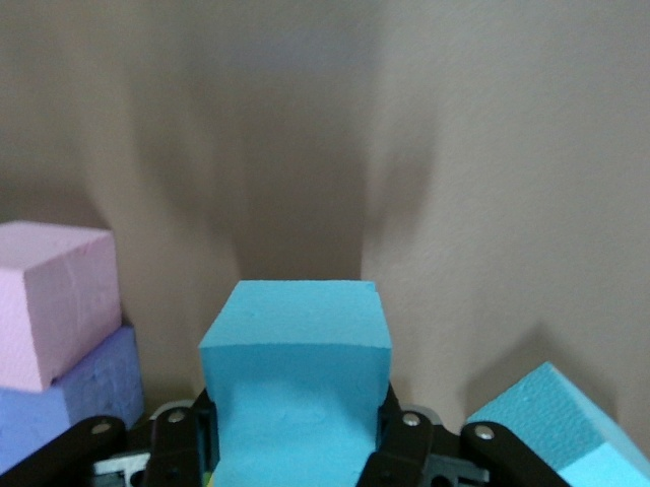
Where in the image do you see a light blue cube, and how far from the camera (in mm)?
(297, 390), 122 mm

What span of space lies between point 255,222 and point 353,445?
120 millimetres

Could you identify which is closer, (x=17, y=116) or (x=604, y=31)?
(x=604, y=31)

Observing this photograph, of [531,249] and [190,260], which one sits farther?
[190,260]

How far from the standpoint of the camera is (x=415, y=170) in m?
0.19

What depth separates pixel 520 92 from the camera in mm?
175

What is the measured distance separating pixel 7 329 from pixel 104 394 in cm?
6.5

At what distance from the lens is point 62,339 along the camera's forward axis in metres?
0.19

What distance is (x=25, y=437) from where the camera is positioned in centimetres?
19.3

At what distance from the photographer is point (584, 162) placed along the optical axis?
0.593 ft

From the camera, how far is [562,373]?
21.5 cm

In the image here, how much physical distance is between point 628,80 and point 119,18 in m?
0.23

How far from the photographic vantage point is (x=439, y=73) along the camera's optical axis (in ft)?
0.58

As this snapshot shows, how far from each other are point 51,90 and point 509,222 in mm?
238

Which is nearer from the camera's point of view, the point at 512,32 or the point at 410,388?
the point at 512,32

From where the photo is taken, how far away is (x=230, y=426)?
0.12 metres

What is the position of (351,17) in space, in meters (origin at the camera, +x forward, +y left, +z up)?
(0.172, -0.010, 0.102)

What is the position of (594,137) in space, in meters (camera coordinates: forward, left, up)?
(0.177, -0.121, 0.050)
